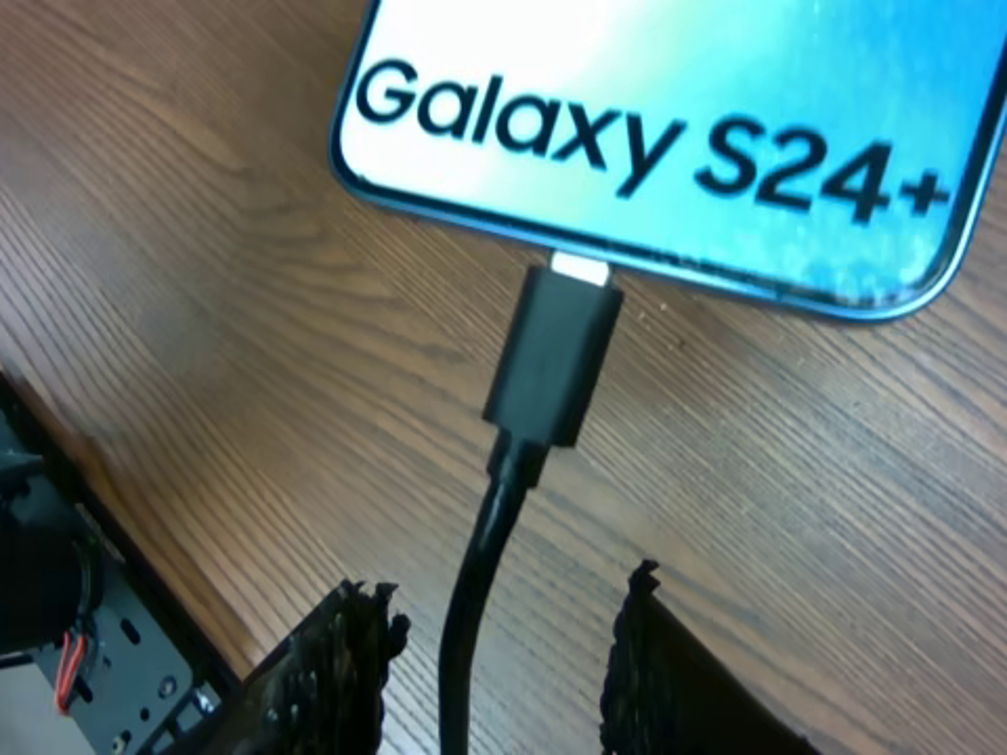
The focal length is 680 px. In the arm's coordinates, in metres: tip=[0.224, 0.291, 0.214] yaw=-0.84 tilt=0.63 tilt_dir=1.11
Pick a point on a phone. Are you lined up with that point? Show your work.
Phone: pixel (737, 145)
Spot straight below the gripper: (636, 525)
Gap right in the picture ≈ 0.032 m
Gap up in the picture ≈ 0.058 m
Picture right, in the arm's axes = (cos(yaw), sin(yaw)) = (cos(-0.84), sin(-0.84)) = (0.667, -0.745)
Picture up, in the arm's axes = (-sin(yaw), cos(yaw)) = (0.745, 0.667)
Move = gap right × picture right + gap up × picture up = 0.032 × (0.667, -0.745) + 0.058 × (0.745, 0.667) = (0.065, 0.015) m
New position = tip + move = (0.224, 0.291) + (0.065, 0.015) = (0.289, 0.306) m
Length of the move = √(0.065² + 0.015²) = 0.067 m
Lined up (within 0.02 m)? 0.067 ≥ 0.02, so no
